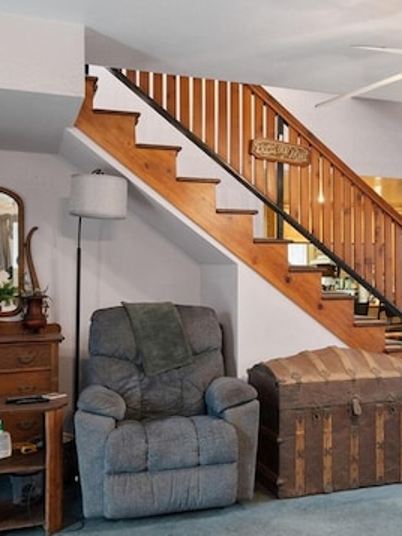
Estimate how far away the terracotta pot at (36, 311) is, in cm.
418.8
